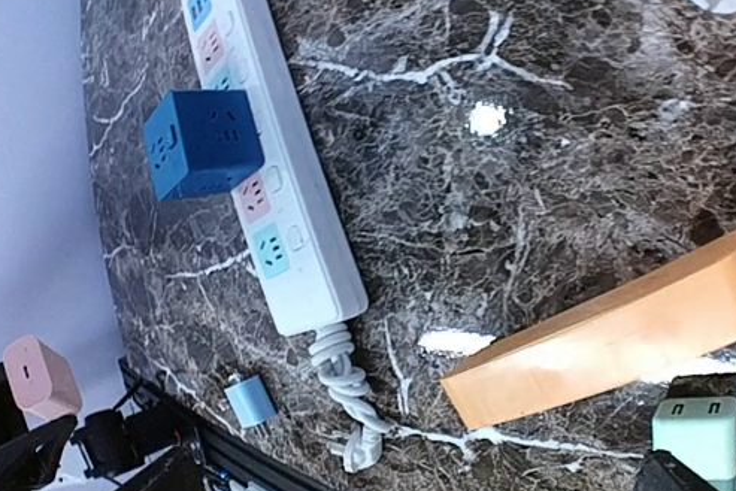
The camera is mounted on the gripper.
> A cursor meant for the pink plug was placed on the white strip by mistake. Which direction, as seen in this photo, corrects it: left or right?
left
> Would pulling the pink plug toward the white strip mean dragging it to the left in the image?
no
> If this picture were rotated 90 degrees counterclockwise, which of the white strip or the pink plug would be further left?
the white strip
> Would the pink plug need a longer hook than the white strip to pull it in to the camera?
no
